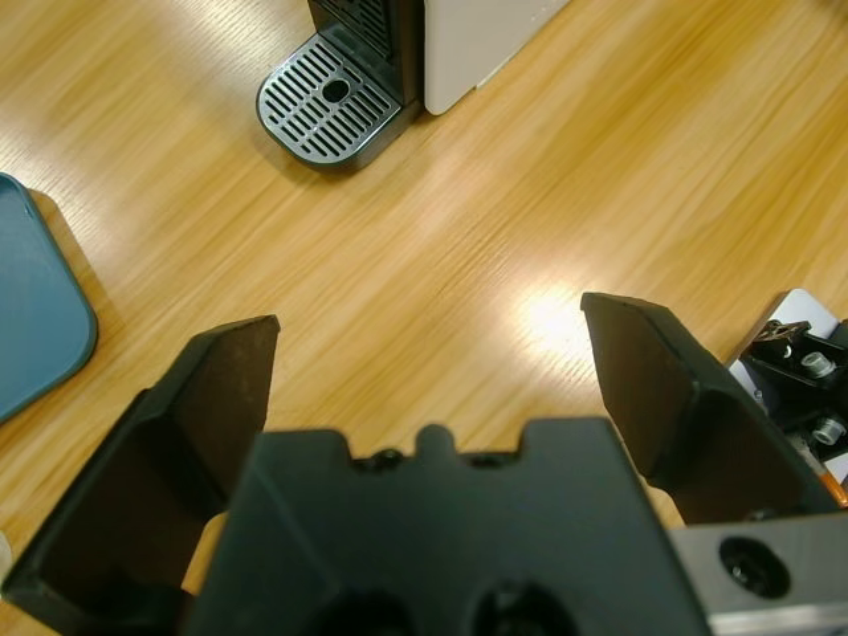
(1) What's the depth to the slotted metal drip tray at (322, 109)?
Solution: Depth: 27 centimetres.
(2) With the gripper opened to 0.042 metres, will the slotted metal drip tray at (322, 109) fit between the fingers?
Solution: no
